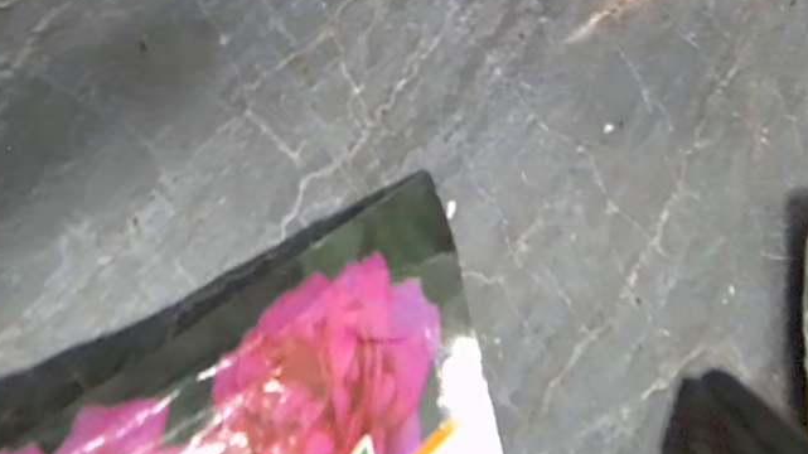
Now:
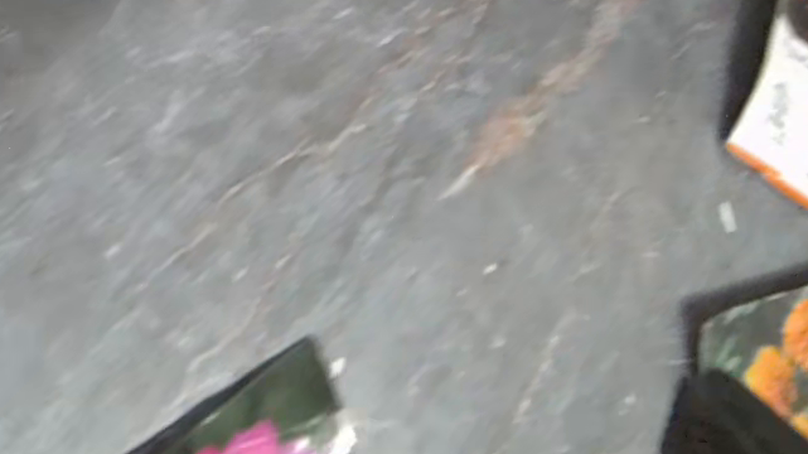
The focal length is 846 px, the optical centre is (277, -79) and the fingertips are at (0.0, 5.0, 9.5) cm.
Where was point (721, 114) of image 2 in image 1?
out of view
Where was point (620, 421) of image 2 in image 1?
[722, 311]
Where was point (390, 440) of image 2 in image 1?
[498, 297]
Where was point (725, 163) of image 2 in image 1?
out of view
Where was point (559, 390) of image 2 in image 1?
[665, 269]
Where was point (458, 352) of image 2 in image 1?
[571, 213]
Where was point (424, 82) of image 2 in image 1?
out of view
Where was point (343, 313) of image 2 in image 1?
[460, 151]
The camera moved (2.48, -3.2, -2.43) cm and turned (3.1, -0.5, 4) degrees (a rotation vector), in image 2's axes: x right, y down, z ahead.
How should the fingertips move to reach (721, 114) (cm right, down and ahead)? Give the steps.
Match in image 1: out of view, so can't triangulate
Depth by eye ≈ 25.8 cm
Right of the camera ≈ 13.6 cm
Down from the camera ≈ 5.5 cm
Offset = (right, down, depth) - fingertips = (13.6, 5.5, 25.8) - (0.0, 5.0, 9.5) = (13.6, 0.5, 16.3) cm
Between the fingers? no
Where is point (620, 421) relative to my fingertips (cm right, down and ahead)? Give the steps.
Match in image 1: (722, 311)
Lens distortion: small
Without the rotation = (722, 311) rotated by (-3.1, 0.5, -4) degrees = (772, 336)
Disparity in x = 772 - 620 = 152 px
Pixels from centre = 772 - 277 = 495 px
Depth = (focal length * move right - pixels from centre * move ahead) / disparity = (846 * 2.48 - 495 * (-2.43)) / 152 = (2098.08 - (-1202.85)) / 152 = 3300.93 / 152 = 21.7 cm
Right of the camera ≈ 8.8 cm
Down from the camera ≈ 12.0 cm
Offset = (right, down, depth) - fingertips = (8.8, 12.0, 21.7) - (0.0, 5.0, 9.5) = (8.8, 7.0, 12.2) cm
Between the fingers? no
